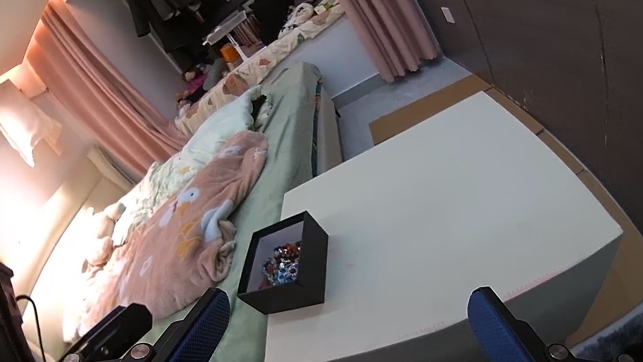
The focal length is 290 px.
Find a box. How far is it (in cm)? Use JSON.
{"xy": [297, 284], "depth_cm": 31.9}
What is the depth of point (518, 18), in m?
0.61
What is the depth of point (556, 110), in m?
0.70
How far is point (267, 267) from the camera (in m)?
0.41
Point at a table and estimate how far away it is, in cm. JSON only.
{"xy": [459, 214], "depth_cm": 32.6}
